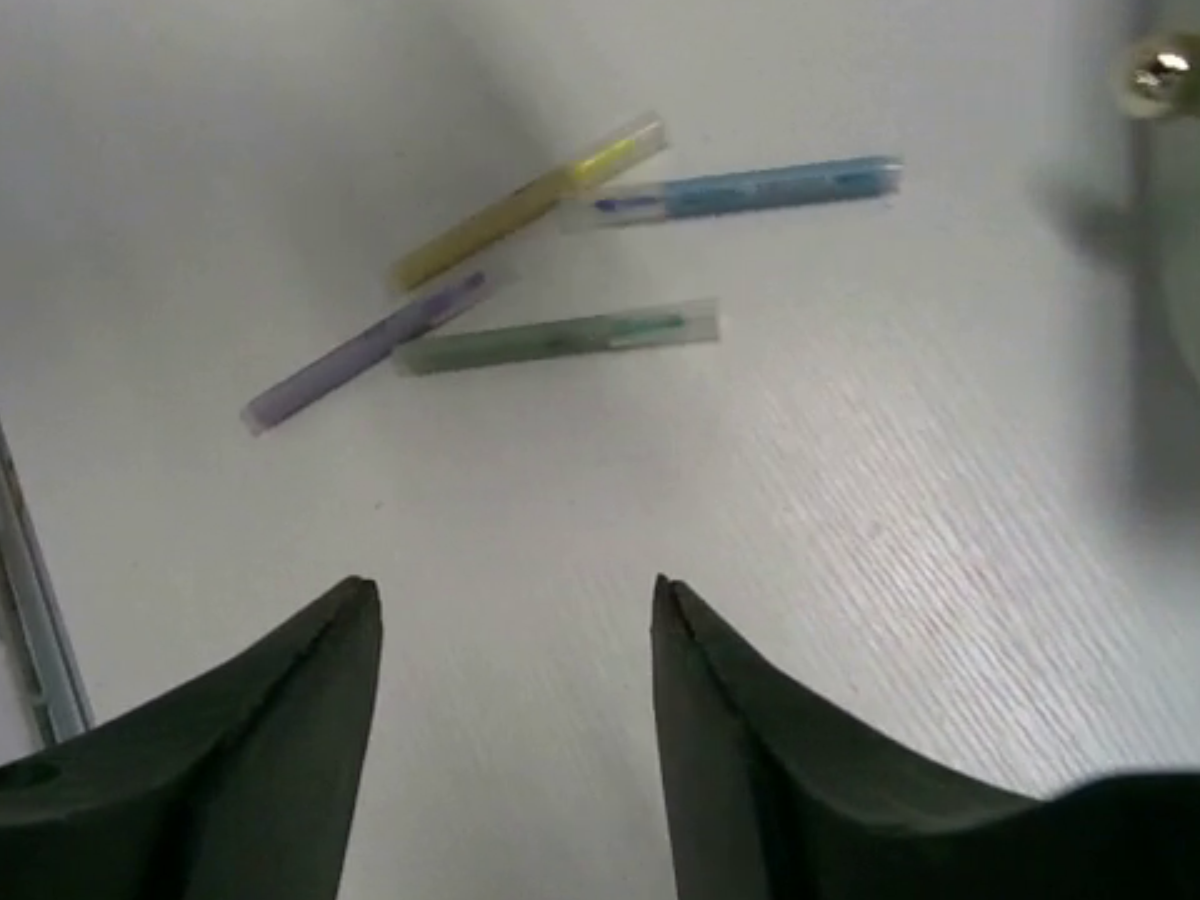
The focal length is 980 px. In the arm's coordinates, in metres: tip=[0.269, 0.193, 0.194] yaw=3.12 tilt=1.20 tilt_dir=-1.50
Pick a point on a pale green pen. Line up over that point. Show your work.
Pale green pen: pixel (668, 323)
Spot straight below the gripper: (664, 708)
Gap right in the picture: about 0.006 m
Gap up in the picture: about 0.131 m
Picture right, in the arm's axes = (cos(yaw), sin(yaw)) = (cos(3.12), sin(3.12)) = (-1.000, 0.022)
Picture up, in the arm's axes = (-sin(yaw), cos(yaw)) = (-0.022, -1.000)
Move = gap right * picture right + gap up * picture up = 0.006 * (-1.000, 0.022) + 0.131 * (-0.022, -1.000) = (-0.009, -0.131) m
New position = tip + move = (0.269, 0.193) + (-0.009, -0.131) = (0.260, 0.062) m
Distance to move = sqrt((-0.009)^2 + (-0.131)^2) = 0.131 m
Already lined up (within 0.02 m)? 0.131 >= 0.02, so no
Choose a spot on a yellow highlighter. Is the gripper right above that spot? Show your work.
Yellow highlighter: pixel (641, 141)
Spot straight below the gripper: (664, 708)
Gap right in the picture: about -0.001 m
Gap up in the picture: about 0.204 m
Picture right, in the arm's axes = (cos(yaw), sin(yaw)) = (cos(3.12), sin(3.12)) = (-1.000, 0.022)
Picture up, in the arm's axes = (-sin(yaw), cos(yaw)) = (-0.022, -1.000)
Move = gap right * picture right + gap up * picture up = -0.001 * (-1.000, 0.022) + 0.204 * (-0.022, -1.000) = (-0.003, -0.204) m
New position = tip + move = (0.269, 0.193) + (-0.003, -0.204) = (0.266, -0.011) m
Distance to move = sqrt((-0.003)^2 + (-0.204)^2) = 0.204 m
Lined up (within 0.02 m)? 0.204 >= 0.02, so no
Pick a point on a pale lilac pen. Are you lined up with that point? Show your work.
Pale lilac pen: pixel (451, 298)
Spot straight below the gripper: (664, 708)
Gap right in the picture: about -0.075 m
Gap up in the picture: about 0.149 m
Picture right, in the arm's axes = (cos(yaw), sin(yaw)) = (cos(3.12), sin(3.12)) = (-1.000, 0.022)
Picture up, in the arm's axes = (-sin(yaw), cos(yaw)) = (-0.022, -1.000)
Move = gap right * picture right + gap up * picture up = -0.075 * (-1.000, 0.022) + 0.149 * (-0.022, -1.000) = (0.072, -0.151) m
New position = tip + move = (0.269, 0.193) + (0.072, -0.151) = (0.341, 0.042) m
Distance to move = sqrt(0.072^2 + (-0.151)^2) = 0.167 m
Lined up (within 0.02 m)? 0.167 >= 0.02, so no
